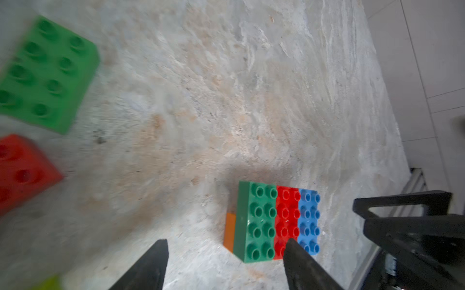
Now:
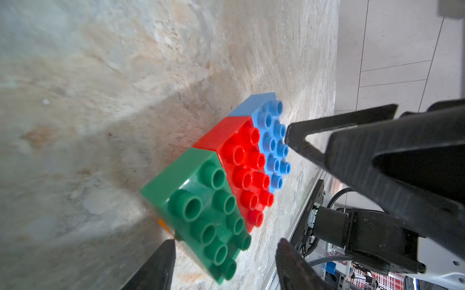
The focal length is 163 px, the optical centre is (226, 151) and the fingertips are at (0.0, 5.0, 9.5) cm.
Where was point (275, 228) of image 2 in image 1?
[335, 261]
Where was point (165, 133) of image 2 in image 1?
[237, 176]
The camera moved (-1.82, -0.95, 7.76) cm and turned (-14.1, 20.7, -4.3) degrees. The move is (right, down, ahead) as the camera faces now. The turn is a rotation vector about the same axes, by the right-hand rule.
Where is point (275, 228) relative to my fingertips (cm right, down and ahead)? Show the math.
Same point in image 1: (335, 261)
Lens distortion: small
Without the rotation = (335, 261) rotated by (14.1, -20.7, 4.3) degrees = (252, 204)
Shift in y = 204 - 228 = -24 px
Pixels from centre = 204 - 151 = 53 px
Depth = (focal length · move down - pixels from centre · move ahead) / shift = (163 · (-0.95) - 53 · 7.76) / (-24) = (-154.85 - 411.28) / (-24) = -566.13 / (-24) = 23.6 cm
Right of the camera ≈ 7.2 cm
Down from the camera ≈ 10.4 cm
Offset = (right, down, depth) - fingertips = (7.2, 10.4, 23.6) - (0.0, 5.0, 9.5) = (7.2, 5.4, 14.1) cm
Between the fingers? no
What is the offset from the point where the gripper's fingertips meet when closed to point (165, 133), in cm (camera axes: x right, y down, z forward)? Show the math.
Same point in image 1: (237, 176)
Lens distortion: small, but non-square pixels can throw off triangulation
Depth by eye ≈ 8.6 cm
Right of the camera = (x - centre x) · depth / focal length = (165 - 226) · 8.6 / 163 = -3.2 cm
Down from the camera = (y - centre y) · depth / focal length = (133 - 151) · 8.6 / 163 = -0.9 cm
Offset = (right, down, depth) - fingertips = (-3.2, -0.9, 8.6) - (0.0, 5.0, 9.5) = (-3.2, -5.9, -0.9) cm
Between the fingers? no
